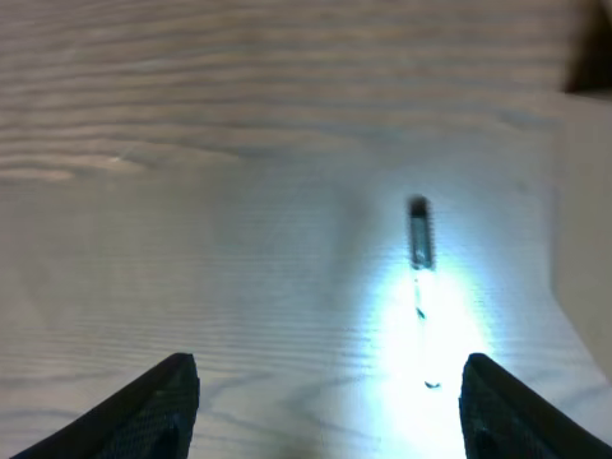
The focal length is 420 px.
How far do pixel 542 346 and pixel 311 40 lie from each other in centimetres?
26.2

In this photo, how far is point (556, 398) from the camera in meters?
0.302

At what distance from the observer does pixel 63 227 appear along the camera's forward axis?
340 millimetres

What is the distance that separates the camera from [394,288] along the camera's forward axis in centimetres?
29.8

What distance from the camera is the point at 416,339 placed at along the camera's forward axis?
309 mm

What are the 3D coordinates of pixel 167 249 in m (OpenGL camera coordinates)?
(-0.107, -0.015, -0.326)

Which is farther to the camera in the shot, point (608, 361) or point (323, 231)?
point (323, 231)

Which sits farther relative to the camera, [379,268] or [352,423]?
[352,423]

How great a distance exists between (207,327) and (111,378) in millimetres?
124

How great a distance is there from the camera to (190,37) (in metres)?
0.264

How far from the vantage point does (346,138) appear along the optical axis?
0.873ft

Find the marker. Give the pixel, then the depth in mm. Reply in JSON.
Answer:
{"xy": [418, 235], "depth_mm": 277}

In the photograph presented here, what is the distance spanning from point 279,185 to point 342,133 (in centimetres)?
5.6

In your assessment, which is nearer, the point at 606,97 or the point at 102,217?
the point at 606,97

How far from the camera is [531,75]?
0.756ft

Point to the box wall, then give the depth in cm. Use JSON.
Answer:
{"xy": [597, 230], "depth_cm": 20.4}

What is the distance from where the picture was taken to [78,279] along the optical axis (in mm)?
356

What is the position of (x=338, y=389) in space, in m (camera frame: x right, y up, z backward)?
(0.027, -0.132, -0.342)

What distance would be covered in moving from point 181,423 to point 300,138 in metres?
0.210
